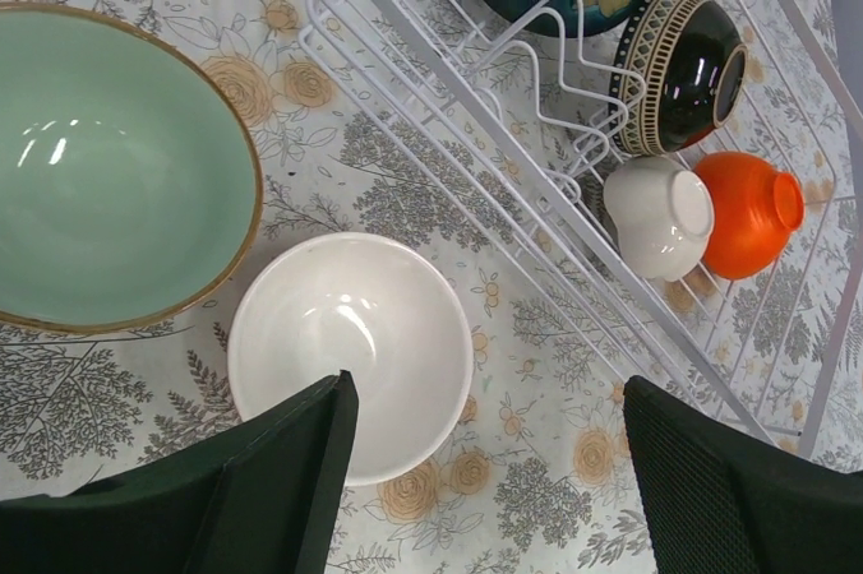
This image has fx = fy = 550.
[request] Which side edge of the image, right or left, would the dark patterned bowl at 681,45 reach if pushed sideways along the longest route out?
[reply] left
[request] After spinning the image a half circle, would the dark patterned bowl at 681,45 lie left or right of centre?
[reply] left
